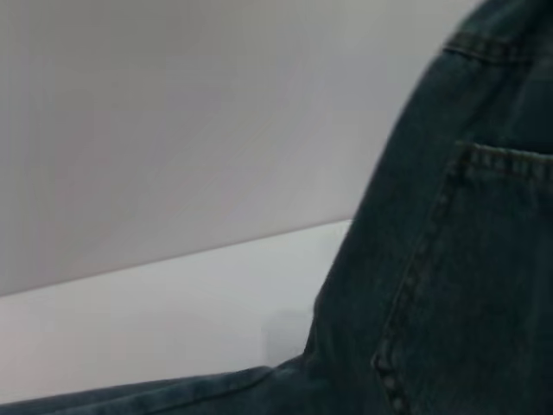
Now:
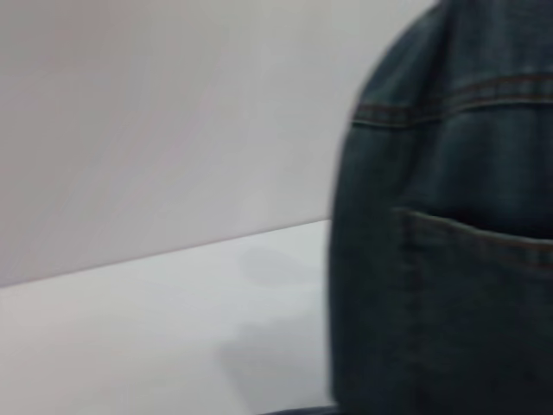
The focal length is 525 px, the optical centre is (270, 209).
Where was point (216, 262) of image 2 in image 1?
[282, 253]
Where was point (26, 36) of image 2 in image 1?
[109, 31]
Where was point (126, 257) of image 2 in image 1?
[196, 247]
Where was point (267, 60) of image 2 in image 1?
[336, 48]
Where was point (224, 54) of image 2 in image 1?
[294, 42]
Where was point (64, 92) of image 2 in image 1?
[143, 86]
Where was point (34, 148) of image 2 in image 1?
[115, 141]
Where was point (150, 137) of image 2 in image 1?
[222, 129]
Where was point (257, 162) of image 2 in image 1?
[323, 152]
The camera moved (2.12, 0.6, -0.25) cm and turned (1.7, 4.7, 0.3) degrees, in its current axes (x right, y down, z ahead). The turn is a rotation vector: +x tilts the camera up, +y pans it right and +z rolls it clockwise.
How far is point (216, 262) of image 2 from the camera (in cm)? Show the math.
In image 1: (282, 253)
Lens distortion: small
With the camera's turn undone = (282, 253) rotated by (-1.7, -4.7, -0.3) degrees = (239, 269)
Parallax in x = 239 - 216 = 23 px
Pixels from centre = 239 - 270 = -31 px
Depth = (focal length × move right - pixels from centre × move ahead) / parallax = (525 × 2.12 - (-31) × (-0.25)) / 23 = (1113 - 7.75) / 23 = 1105.25 / 23 = 48.1 cm
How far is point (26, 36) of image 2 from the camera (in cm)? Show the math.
In image 1: (109, 31)
Lens distortion: small
With the camera's turn undone = (109, 31) rotated by (-1.7, -4.7, -0.3) degrees = (61, 44)
Parallax in x = 61 - 26 = 35 px
Pixels from centre = 61 - 270 = -209 px
Depth = (focal length × move right - pixels from centre × move ahead) / parallax = (525 × 2.12 - (-209) × (-0.25)) / 35 = (1113 - 52.25) / 35 = 1060.75 / 35 = 30.3 cm
